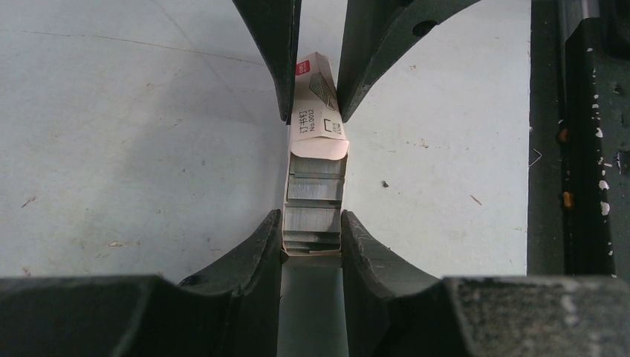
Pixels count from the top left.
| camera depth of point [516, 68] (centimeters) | 20.1 |
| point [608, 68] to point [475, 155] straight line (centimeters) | 11.2 |
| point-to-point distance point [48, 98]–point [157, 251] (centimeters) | 12.9 |
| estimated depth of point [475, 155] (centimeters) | 17.2 |
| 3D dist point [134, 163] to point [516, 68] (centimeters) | 23.6 |
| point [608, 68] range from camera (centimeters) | 19.6 |
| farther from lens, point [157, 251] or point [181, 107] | point [181, 107] |
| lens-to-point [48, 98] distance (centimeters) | 19.2 |
